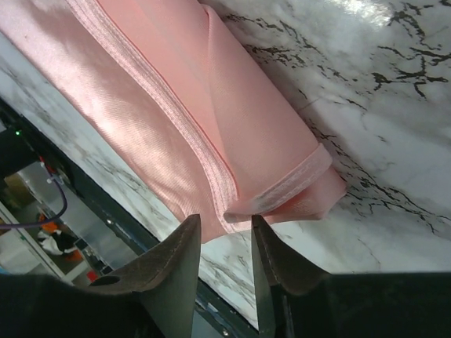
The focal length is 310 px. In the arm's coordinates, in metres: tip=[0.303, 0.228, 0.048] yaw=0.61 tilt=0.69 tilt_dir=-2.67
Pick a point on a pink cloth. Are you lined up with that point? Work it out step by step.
Pink cloth: at (150, 65)
Going straight down, the gripper lands at: (227, 219)
Offset right in the picture ≈ -0.065 m
Offset up in the picture ≈ 0.052 m
Picture right, in the arm's axes = (cos(yaw), sin(yaw)) = (cos(0.61), sin(0.61)) = (0.820, 0.573)
Picture up, in the arm's axes = (-sin(yaw), cos(yaw)) = (-0.573, 0.820)
Move = offset right × picture right + offset up × picture up = -0.065 × (0.820, 0.573) + 0.052 × (-0.573, 0.820) = (-0.083, 0.005) m
Goal = tip + move = (0.303, 0.228) + (-0.083, 0.005) = (0.220, 0.233) m
Distance to move = √((-0.083)² + 0.005²) = 0.083 m
Lined up (within 0.02 m)? 0.083 ≥ 0.02, so no
